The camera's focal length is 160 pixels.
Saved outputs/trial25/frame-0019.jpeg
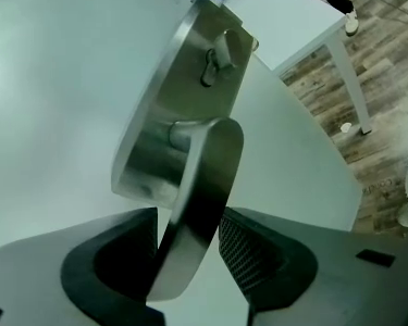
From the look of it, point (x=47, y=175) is 30.7 cm from the camera.
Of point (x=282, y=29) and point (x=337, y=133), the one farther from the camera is point (x=337, y=133).
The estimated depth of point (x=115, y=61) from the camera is 49.0 cm.
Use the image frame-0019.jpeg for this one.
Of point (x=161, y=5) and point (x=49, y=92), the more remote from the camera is point (x=161, y=5).
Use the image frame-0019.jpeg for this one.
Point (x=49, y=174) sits 31.1 cm from the camera.
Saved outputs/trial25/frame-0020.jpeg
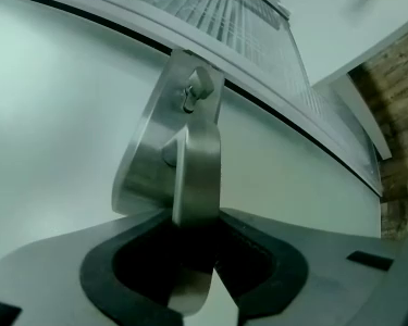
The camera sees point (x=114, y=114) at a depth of 13.0 cm.
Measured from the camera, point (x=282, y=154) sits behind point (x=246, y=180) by 4.5 cm.
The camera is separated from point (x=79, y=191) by 10.6 cm.
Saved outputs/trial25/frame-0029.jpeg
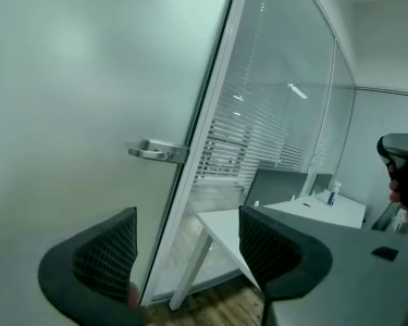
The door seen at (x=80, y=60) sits 32.7 cm from the camera.
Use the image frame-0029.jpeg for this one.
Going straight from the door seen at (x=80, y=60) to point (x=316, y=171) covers 183.7 cm.
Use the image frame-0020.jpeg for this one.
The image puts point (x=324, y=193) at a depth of 28.8 cm.
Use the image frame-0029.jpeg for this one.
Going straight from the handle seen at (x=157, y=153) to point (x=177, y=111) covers 16.6 cm.
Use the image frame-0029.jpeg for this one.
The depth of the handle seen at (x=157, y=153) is 55.1 cm.
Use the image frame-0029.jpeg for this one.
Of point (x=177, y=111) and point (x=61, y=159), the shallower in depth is point (x=61, y=159).
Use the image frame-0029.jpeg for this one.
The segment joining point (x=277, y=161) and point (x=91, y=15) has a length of 113.2 cm.
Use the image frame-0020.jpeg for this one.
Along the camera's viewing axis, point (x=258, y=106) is 23.2 cm out.
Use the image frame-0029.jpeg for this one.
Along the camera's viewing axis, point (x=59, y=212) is 45.1 cm out.
